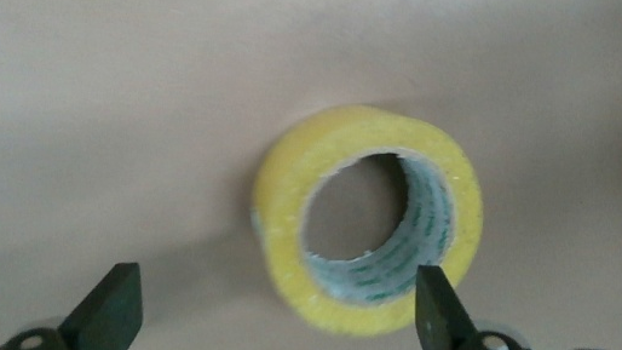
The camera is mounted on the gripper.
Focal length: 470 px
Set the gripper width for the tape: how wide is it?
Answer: Approx. 11.3 cm.
